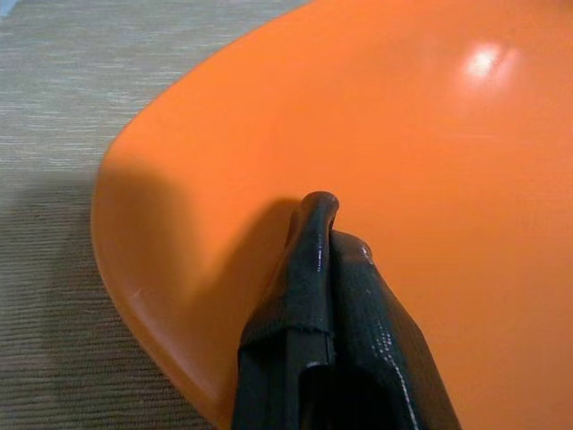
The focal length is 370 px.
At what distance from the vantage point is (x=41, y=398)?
84mm

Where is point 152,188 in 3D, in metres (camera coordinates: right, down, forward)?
(-0.040, -0.008, 0.107)

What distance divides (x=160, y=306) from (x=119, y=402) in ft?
0.084

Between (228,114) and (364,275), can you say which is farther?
(228,114)

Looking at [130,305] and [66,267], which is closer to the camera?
[130,305]

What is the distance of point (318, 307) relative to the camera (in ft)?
0.205

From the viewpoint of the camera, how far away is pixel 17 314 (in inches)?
3.84

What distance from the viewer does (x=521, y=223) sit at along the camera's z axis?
0.353 feet

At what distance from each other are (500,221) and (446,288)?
0.031 metres

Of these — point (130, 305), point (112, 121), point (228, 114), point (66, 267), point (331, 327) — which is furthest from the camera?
point (112, 121)

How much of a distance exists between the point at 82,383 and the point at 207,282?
3.8cm

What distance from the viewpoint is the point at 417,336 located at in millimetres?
65

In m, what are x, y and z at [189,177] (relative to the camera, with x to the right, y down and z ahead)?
(-0.030, -0.011, 0.112)

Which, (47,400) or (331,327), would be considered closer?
(331,327)

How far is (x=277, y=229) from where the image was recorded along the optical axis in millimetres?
106

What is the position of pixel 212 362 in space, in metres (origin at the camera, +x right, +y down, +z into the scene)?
(-0.016, 0.031, 0.075)

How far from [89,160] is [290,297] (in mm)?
110

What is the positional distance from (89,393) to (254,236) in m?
0.056

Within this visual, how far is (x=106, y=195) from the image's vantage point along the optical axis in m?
0.102

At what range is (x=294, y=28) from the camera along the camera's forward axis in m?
0.151

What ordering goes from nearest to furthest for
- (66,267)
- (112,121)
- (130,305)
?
(130,305), (66,267), (112,121)

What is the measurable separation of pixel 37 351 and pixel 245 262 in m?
0.057

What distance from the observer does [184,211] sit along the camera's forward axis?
0.105m
